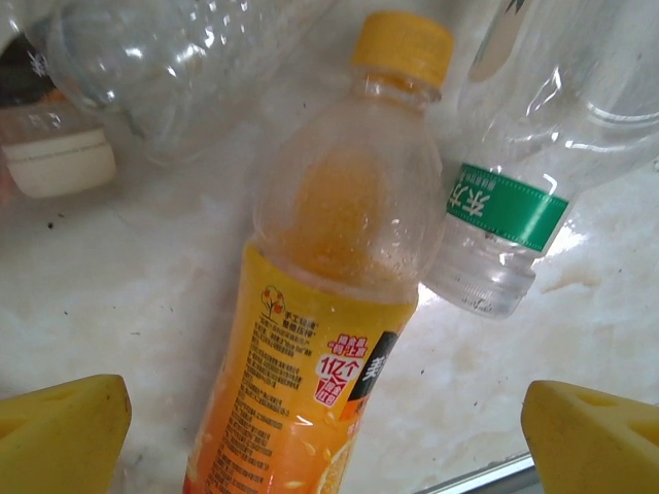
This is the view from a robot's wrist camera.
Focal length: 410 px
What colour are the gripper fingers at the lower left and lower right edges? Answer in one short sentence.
The gripper fingers are yellow.
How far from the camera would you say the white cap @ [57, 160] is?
0.132 meters
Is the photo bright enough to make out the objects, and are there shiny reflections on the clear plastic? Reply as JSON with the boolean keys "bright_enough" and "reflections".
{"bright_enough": true, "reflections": true}
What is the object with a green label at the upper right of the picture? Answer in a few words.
A clear plastic bottle
